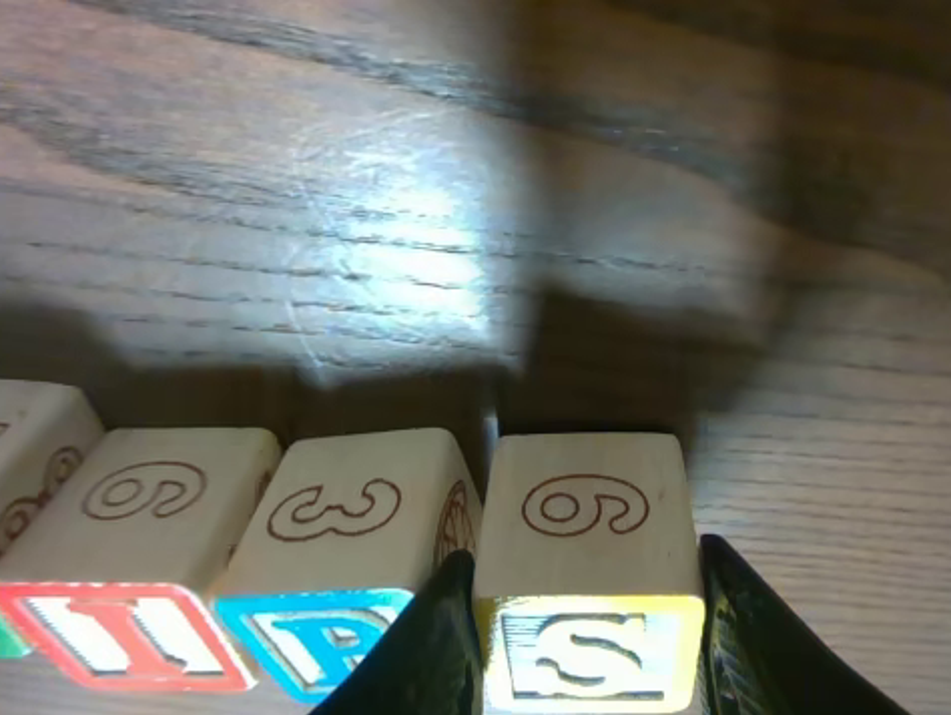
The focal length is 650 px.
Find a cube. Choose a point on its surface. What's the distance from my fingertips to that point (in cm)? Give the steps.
Where the fingertips would meet: at (568, 598), depth ~ 9.5 cm
Cube: at (586, 581), depth ~ 8.3 cm
Forward = object depth - fingertip depth = 8.3 - 9.5 = -1.2 cm
Right of the fingertips ~ 0.2 cm
Down from the fingertips ~ -0.6 cm
Distance = sqrt(forward**2 + right**2 + down**2) = sqrt((-1.2)**2 + 0.2**2 + (-0.6)**2) = 1.4 cm
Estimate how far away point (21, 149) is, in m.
0.081
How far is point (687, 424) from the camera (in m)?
0.106
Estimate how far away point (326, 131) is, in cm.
7.9
